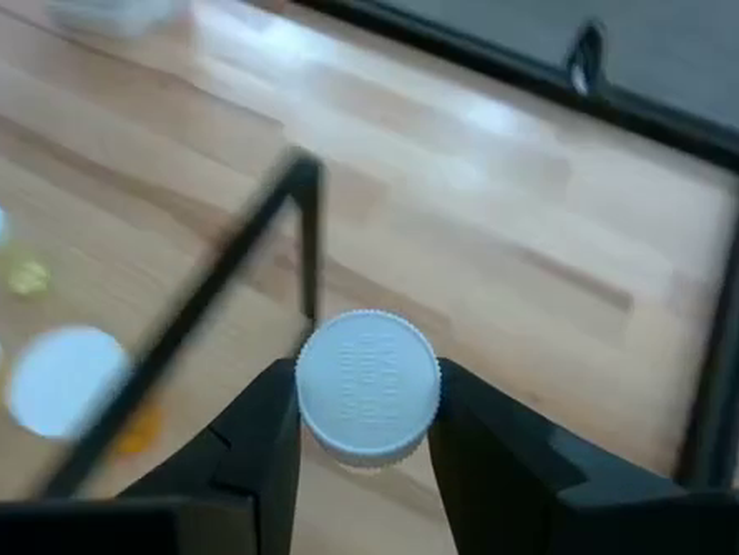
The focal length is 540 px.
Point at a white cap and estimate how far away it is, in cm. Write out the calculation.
Position in the image: (367, 386)
Opposite edges: (314, 331), (422, 440)
Apparent size = √((422 - 314)² + (440 - 331)²) = 153 px
Actual size ≈ 2.7 cm
Depth = focal length · actual size / apparent size = 540 · 2.7 / 153 = 9.5 cm
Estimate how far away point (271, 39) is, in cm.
45.3
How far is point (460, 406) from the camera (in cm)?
8.9
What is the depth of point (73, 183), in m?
0.391
